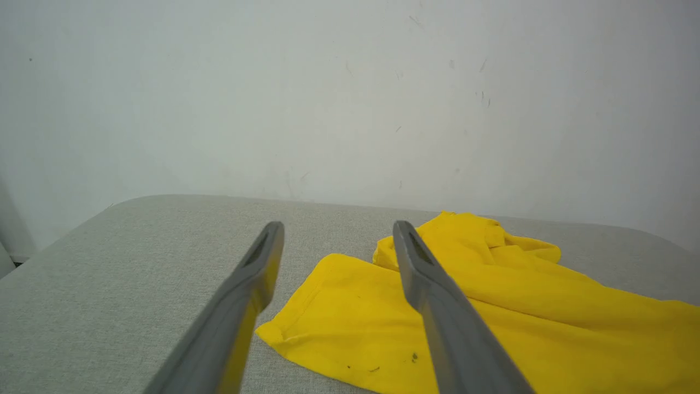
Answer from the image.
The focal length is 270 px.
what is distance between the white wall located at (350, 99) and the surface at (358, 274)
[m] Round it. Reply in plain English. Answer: They're about 0.39 m apart.
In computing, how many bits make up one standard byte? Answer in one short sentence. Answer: A standard byte is made up of eight bits.
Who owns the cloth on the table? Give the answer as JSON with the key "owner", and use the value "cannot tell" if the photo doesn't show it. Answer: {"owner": "cannot tell"}
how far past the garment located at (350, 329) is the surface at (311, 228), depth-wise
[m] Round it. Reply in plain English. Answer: Something like 0.16 m.
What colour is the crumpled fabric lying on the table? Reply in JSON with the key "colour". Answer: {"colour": "yellow"}
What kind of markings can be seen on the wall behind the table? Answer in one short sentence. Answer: The wall has a few small dark scuffs and scratches.
